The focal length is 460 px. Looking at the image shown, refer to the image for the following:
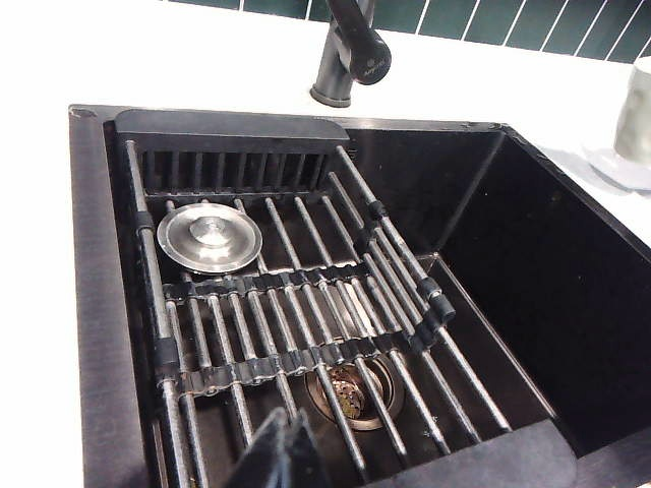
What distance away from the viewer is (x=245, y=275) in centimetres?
39.5

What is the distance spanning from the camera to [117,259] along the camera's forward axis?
279mm

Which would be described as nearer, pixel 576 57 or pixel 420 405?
pixel 420 405

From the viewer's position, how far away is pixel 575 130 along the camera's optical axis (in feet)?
2.132

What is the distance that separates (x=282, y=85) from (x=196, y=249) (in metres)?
0.243

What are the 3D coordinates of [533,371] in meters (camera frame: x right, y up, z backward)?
(0.243, -0.155, -0.566)

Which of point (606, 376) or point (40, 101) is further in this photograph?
point (606, 376)

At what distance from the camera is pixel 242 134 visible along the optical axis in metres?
0.416

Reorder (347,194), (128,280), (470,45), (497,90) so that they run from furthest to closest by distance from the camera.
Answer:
(497,90) → (470,45) → (347,194) → (128,280)

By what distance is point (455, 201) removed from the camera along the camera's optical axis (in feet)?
2.069

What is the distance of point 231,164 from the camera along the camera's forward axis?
0.436 metres

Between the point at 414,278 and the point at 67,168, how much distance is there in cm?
26.9

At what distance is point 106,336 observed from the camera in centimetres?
24.1

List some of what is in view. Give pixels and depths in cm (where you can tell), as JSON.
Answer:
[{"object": "drain", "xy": [351, 390], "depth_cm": 53.1}, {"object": "sink basin", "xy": [538, 295], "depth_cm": 55.0}, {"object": "mug", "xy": [639, 108]}, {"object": "roll-up metal rack", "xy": [305, 306], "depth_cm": 39.7}, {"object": "round steel stopper lid", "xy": [210, 236], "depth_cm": 38.9}]

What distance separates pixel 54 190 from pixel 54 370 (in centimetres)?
14.3

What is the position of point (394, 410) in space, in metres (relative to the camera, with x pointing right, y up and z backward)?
(0.065, -0.181, -0.505)

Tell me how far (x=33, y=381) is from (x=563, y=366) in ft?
1.688

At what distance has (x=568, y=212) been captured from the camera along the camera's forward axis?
50.9 centimetres
